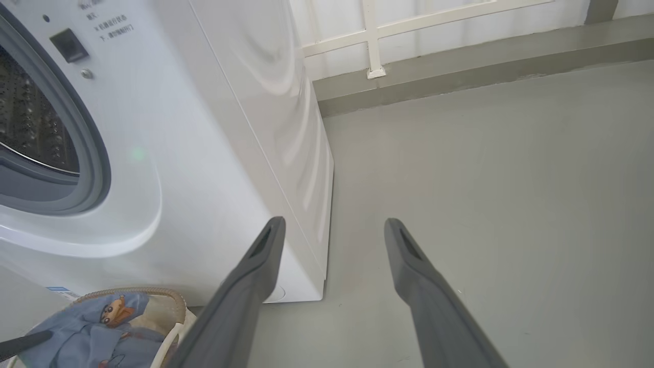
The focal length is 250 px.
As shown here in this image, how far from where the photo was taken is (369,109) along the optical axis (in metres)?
0.92

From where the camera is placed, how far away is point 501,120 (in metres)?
0.67

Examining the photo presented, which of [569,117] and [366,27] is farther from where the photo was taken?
[366,27]

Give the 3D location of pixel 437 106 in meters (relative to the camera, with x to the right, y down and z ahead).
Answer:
(0.356, -0.250, 0.812)

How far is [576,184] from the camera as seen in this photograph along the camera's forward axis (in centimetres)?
46.6

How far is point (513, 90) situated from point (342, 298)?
0.80 m

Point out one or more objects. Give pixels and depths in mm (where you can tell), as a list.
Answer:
- white railing (372, 41): 885 mm
- low kerb (460, 67): 824 mm
- steel drum (25, 117)

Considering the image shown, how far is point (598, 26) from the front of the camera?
0.79 meters

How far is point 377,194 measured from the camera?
0.59 m

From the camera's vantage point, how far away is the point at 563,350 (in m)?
0.30

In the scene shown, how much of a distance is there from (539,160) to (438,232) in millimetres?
294

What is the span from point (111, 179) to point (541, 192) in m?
0.69

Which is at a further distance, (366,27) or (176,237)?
(366,27)

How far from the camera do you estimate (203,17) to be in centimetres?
20.0

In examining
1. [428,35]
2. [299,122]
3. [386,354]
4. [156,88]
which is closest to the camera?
[156,88]

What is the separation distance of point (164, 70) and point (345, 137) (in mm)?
673

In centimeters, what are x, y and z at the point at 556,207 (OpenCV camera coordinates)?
(41.7, 4.3, 44.3)

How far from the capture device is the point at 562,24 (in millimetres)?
859
